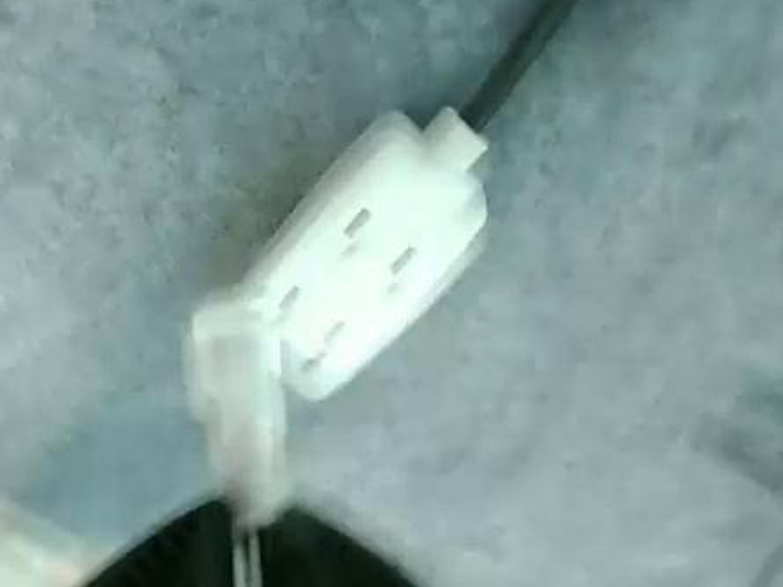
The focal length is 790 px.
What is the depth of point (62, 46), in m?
0.163
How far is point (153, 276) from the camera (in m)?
0.189
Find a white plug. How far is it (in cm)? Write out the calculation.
Pixel: (387, 231)
Edge pixels: (283, 347), (473, 133)
Size in pixels = √((473 − 283)² + (347 − 133)²) = 286 px
True size ≈ 6.1 cm
Depth = focal length × true size ÷ size in pixels = 790 × 6.1 ÷ 286 = 16.8 cm
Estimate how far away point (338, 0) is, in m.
0.152
